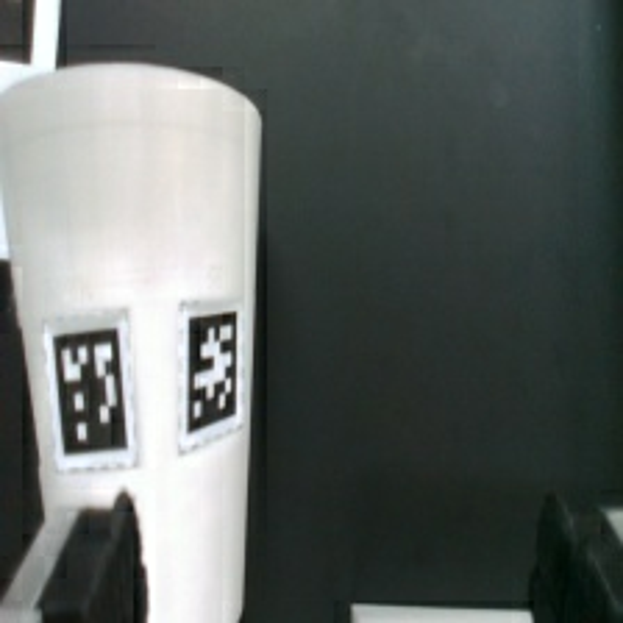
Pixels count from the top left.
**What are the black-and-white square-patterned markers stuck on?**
They are stuck on the side of the white, cup-like object.

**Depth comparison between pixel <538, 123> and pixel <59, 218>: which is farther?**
pixel <538, 123>

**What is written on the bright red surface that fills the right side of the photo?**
The surface on the right side is dark grey or black, not red, and no writing is visible on it.

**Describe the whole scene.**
A tall white, tapered, cup-like object stands at the left, with two black-and-white coded markers on its side. Most of the rest of the view is a plain dark surface, with a bit of white at the bottom edge. Dark gripper fingers show at the lower left and lower right corners.

